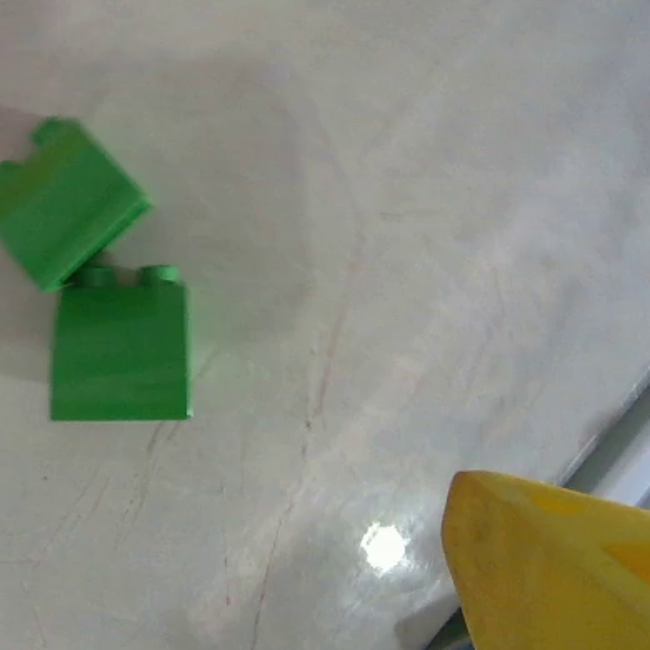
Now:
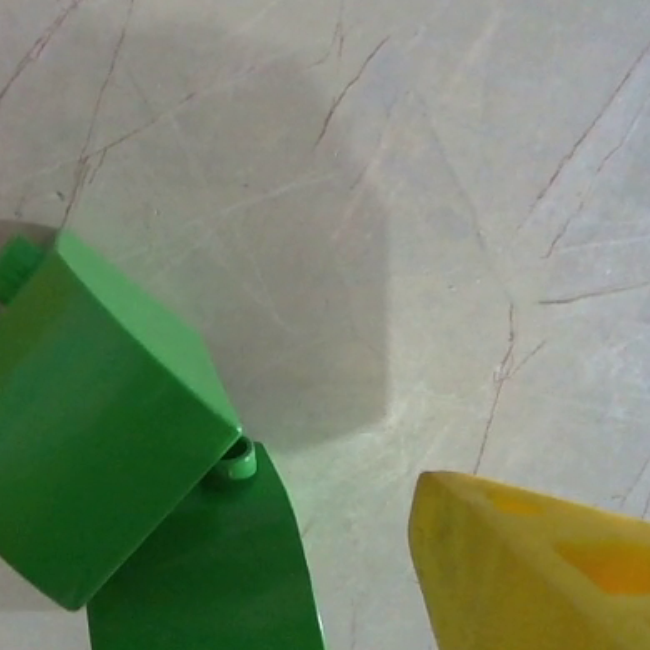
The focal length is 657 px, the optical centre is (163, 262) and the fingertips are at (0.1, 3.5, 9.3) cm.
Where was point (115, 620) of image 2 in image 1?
[66, 322]
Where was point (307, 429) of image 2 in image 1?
[218, 279]
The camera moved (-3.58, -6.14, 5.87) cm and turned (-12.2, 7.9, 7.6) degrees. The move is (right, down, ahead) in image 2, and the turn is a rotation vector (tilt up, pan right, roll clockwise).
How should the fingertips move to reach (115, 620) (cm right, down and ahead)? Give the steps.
Same point in image 1: (66, 322)
Lens distortion: small
With the camera's turn undone = (66, 322) rotated by (12.2, -7.9, -7.6) degrees = (-30, 200)
Parallax in y = 200 − 620 = -420 px
Pixels from centre = 200 − 262 = -62 px
Depth = (focal length × move down − pixels from centre × move ahead) / parallax = (657 × (-6.14) − (-62) × 5.87) / (-420) = (-4033.98 − (-363.94)) / (-420) = -3670.04 / (-420) = 8.7 cm
Right of the camera = (x − centre x) × depth / focal length = (115 − 163) × 8.7 / 657 = -0.6 cm
Down from the camera = (y − centre y) × depth / focal length = (620 − 262) × 8.7 / 657 = 4.7 cm
Offset = (right, down, depth) − fingertips = (-0.6, 4.7, 8.7) − (0.1, 3.5, 9.3) = (-0.7, 1.2, -0.6) cm
Would the fingertips close on that exact spot? yes
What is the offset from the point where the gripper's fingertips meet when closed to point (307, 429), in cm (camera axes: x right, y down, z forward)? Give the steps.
Same point in image 1: (218, 279)
Lens distortion: small
With the camera's turn undone = (218, 279) rotated by (12.2, -7.9, -7.6) degrees = (120, 136)
Parallax in y = 136 − 429 = -293 px
Pixels from centre = 136 − 262 = -126 px
Depth = (focal length × move down − pixels from centre × move ahead) / parallax = (657 × (-6.14) − (-126) × 5.87) / (-293) = (-4033.98 − (-739.62)) / (-293) = -3294.36 / (-293) = 11.2 cm
Right of the camera = (x − centre x) × depth / focal length = (307 − 163) × 11.2 / 657 = 2.5 cm
Down from the camera = (y − centre y) × depth / focal length = (429 − 262) × 11.2 / 657 = 2.8 cm
Offset = (right, down, depth) − fingertips = (2.5, 2.8, 11.2) − (0.1, 3.5, 9.3) = (2.4, -0.7, 1.9) cm
Would the fingertips close on that exact spot? no
